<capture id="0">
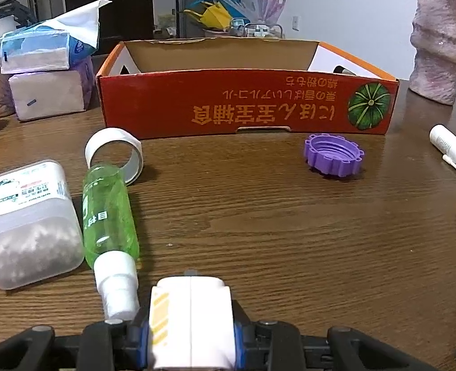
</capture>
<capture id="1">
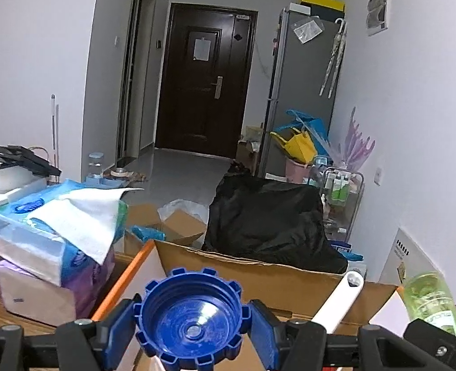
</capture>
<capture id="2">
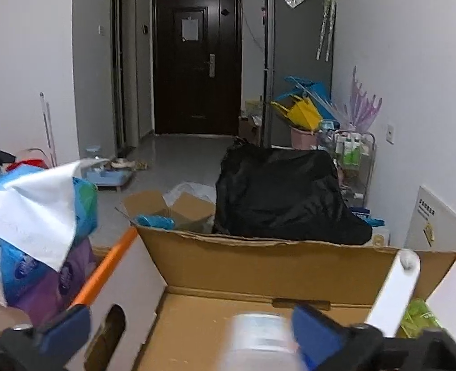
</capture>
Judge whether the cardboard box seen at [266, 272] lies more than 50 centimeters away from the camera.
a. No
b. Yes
a. No

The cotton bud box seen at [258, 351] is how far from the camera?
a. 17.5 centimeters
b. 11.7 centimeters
a. 17.5 centimeters

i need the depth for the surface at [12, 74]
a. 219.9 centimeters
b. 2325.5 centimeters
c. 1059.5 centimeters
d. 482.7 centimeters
a. 219.9 centimeters

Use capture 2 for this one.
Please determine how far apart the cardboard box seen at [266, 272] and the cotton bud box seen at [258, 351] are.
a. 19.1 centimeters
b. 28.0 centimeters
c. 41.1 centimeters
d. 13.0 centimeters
d. 13.0 centimeters

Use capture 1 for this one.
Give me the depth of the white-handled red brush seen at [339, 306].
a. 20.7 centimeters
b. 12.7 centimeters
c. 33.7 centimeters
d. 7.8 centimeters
c. 33.7 centimeters

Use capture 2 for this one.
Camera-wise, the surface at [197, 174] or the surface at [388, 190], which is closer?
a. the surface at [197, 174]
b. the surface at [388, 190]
b. the surface at [388, 190]

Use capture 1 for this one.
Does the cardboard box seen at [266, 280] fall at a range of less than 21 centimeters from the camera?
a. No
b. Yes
a. No

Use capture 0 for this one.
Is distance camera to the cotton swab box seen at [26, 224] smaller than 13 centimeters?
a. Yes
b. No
b. No

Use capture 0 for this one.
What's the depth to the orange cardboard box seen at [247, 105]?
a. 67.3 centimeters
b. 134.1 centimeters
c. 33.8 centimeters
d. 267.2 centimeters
c. 33.8 centimeters

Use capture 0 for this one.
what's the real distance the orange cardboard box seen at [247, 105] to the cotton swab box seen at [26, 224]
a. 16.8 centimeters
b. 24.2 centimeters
b. 24.2 centimeters

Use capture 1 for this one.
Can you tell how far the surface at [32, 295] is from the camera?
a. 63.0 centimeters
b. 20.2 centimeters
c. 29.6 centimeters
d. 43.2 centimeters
c. 29.6 centimeters

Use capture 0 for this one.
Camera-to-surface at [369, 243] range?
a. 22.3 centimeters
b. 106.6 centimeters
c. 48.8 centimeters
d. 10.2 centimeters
a. 22.3 centimeters

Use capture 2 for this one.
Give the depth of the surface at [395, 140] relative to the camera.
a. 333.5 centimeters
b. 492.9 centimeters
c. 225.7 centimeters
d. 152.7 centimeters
d. 152.7 centimeters

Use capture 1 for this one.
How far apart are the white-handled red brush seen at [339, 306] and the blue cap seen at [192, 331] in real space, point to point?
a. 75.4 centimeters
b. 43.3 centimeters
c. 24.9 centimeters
c. 24.9 centimeters

